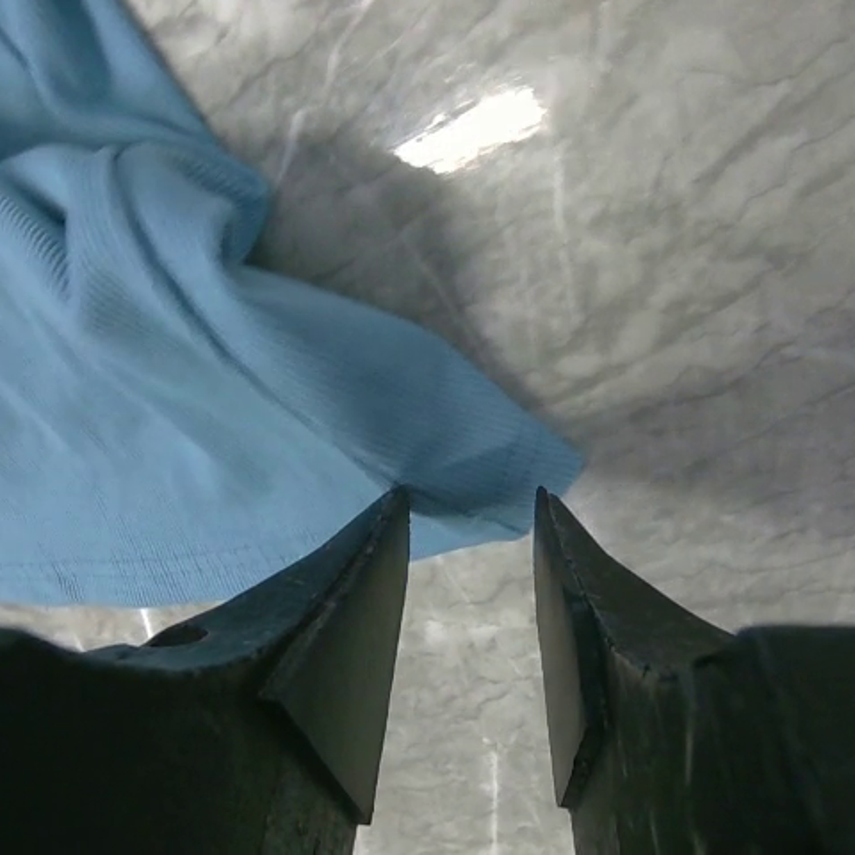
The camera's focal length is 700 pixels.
Forward distance along the gripper's pointing direction, fingertips to the fabric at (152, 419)? In centimetres, please. Answer in JSON.
Answer: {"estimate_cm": 3.9}
Could you work out how far sideways the hand has to go to line up with the fabric? In centimetres, please. Answer in JSON. Use signs: + is right.
Answer: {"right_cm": -8.7}
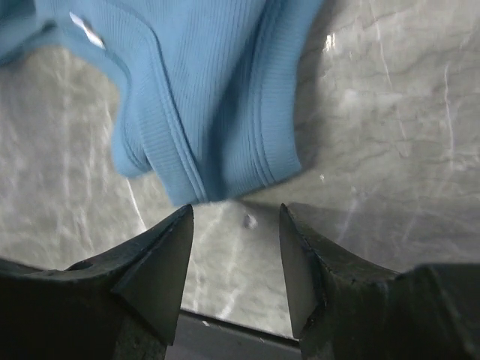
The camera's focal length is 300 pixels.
Forward distance along the gripper's pointing direction, fingertips to the fabric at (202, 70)? In centimetres, please. Answer in JSON.
Answer: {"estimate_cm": 2.0}
Could you work out how far sideways the hand has to go to line up with the fabric? In centimetres, please. Answer in JSON. Positive means right.
Answer: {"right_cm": -1.1}
